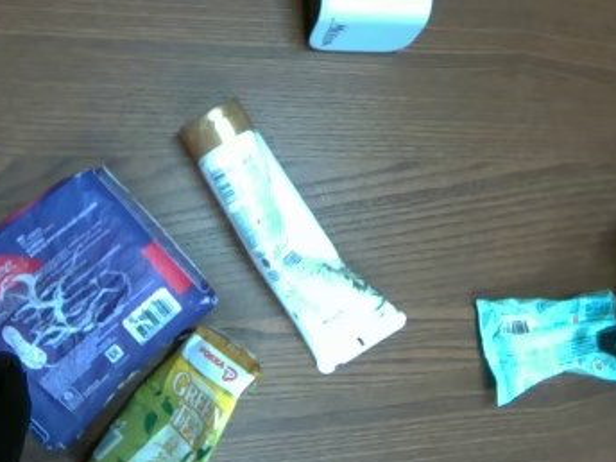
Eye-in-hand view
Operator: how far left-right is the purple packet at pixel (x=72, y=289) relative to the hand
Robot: left 0.150 m
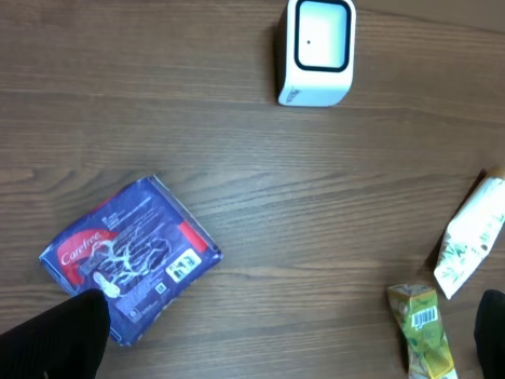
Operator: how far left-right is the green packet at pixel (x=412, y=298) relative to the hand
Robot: right 0.156 m
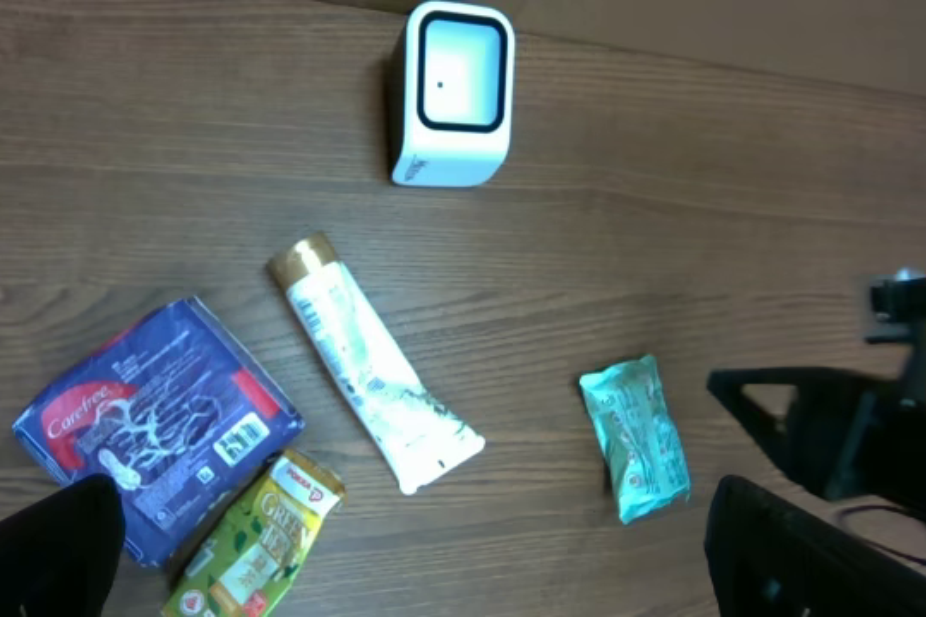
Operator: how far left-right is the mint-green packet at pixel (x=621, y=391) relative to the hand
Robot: right 0.191 m
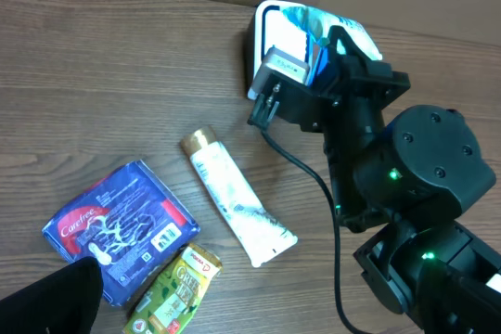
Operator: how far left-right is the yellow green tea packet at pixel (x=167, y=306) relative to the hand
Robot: left 0.105 m
